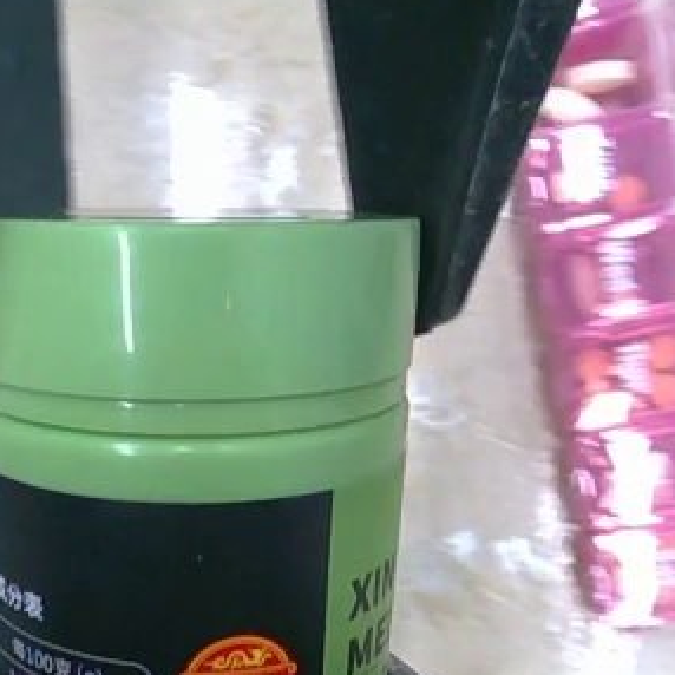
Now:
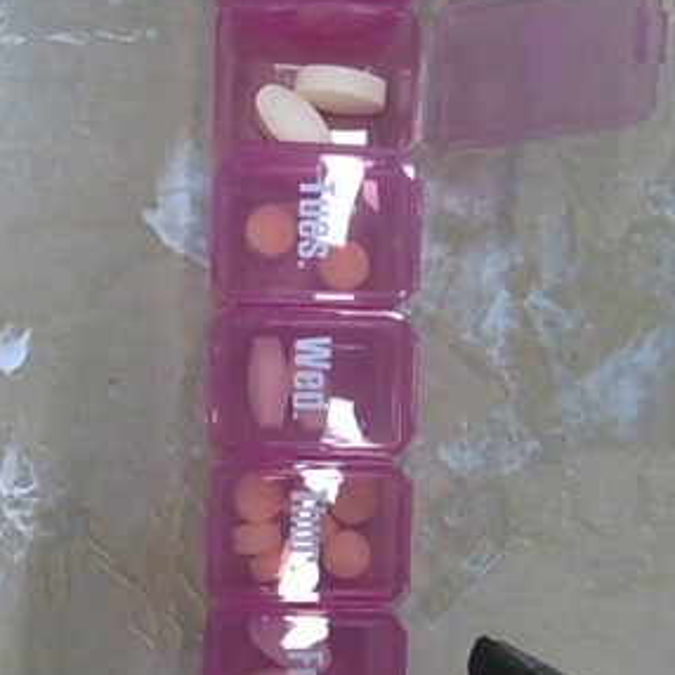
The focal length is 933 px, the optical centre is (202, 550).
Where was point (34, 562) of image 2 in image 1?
[441, 444]
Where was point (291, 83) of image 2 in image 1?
[563, 83]
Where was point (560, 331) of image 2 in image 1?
out of view
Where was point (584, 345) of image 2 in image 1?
out of view
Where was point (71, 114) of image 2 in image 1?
hidden
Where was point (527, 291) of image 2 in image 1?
out of view
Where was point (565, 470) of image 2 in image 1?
out of view
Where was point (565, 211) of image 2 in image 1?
out of view
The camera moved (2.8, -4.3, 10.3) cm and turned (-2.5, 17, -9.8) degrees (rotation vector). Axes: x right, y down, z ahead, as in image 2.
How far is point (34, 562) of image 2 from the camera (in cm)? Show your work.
In image 1: (441, 444)
Lens distortion: small
Without the rotation = (441, 444) rotated by (2.5, -17, 9.8) degrees = (178, 424)
Disparity in x = 178 − 34 = 144 px
Pixels from centre = 178 − 202 = -24 px
Depth = (focal length × move right − pixels from centre × move ahead) / disparity = (933 × 2.8 − (-24) × 10.3) / 144 = (2612.4 − (-247.2)) / 144 = 2859.6 / 144 = 19.9 cm
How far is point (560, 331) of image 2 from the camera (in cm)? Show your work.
In image 1: out of view, so can't triangulate
Estimated depth ≈ 20.0 cm
